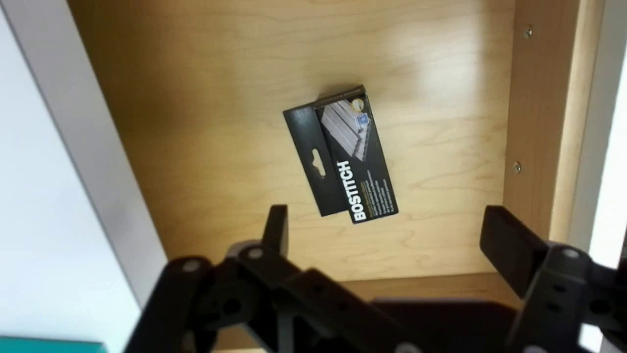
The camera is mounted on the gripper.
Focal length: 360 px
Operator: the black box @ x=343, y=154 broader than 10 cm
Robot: No.
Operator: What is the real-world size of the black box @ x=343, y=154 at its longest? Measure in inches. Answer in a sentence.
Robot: Taking its longest dimension, the black box @ x=343, y=154 measures about 4.6 in.
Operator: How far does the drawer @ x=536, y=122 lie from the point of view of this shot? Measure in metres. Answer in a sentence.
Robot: The distance from the camera to the drawer @ x=536, y=122 is 0.251 m.
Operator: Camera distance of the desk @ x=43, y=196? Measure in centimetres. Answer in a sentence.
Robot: In camera coordinates, the desk @ x=43, y=196 has a depth of 18.4 cm.
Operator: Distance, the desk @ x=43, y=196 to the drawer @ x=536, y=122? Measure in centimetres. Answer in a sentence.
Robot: The drawer @ x=536, y=122 lies at a distance from the desk @ x=43, y=196 of about 30.4 cm.
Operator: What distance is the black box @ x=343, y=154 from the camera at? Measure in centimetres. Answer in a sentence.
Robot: Seen from the camera, the black box @ x=343, y=154 lies at a depth of 30.5 cm.
